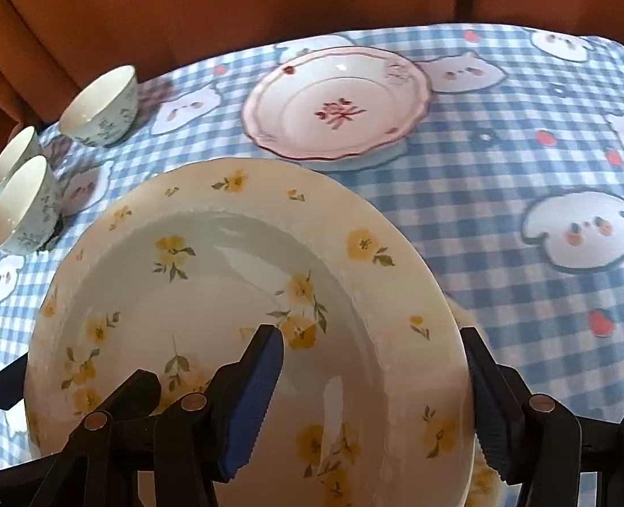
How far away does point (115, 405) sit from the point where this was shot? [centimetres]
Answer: About 10.6 centimetres.
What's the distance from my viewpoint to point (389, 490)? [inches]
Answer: About 3.1 inches.
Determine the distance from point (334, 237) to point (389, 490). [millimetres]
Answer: About 80 millimetres.
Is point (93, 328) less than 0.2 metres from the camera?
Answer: Yes.
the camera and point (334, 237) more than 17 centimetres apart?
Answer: No.
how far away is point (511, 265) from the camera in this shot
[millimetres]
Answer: About 224 millimetres.
